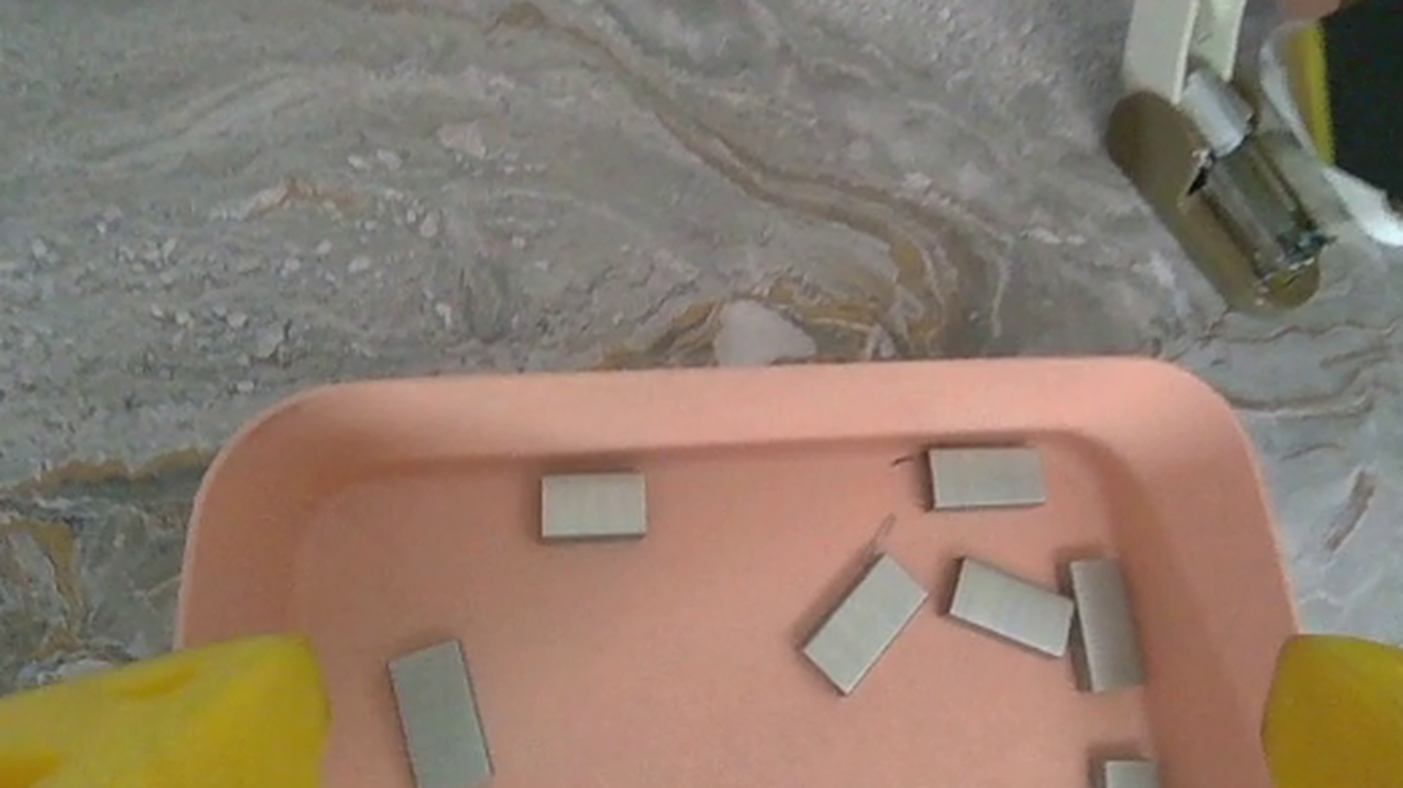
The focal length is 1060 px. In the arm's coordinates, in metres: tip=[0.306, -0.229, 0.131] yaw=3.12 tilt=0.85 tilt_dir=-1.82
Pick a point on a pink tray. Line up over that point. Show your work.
Pink tray: at (692, 783)
Spot straight below the gripper: (643, 707)
Error right in the image ≈ 0.009 m
Error up in the image ≈ -0.014 m
Image right, in the arm's axes = (cos(yaw), sin(yaw)) = (cos(3.12), sin(3.12)) = (-1.000, 0.022)
Image up, in the arm's axes = (-sin(yaw), cos(yaw)) = (-0.022, -1.000)
Move = error right · image right + error up · image up = 0.009 · (-1.000, 0.022) + (-0.014) · (-0.022, -1.000) = (-0.009, 0.014) m
Goal = tip + move = (0.306, -0.229) + (-0.009, 0.014) = (0.297, -0.215) m
Length of the move = √((-0.009)² + 0.014²) = 0.017 m
Lined up before the move (within 0.02 m)? 0.017 < 0.02, so yes
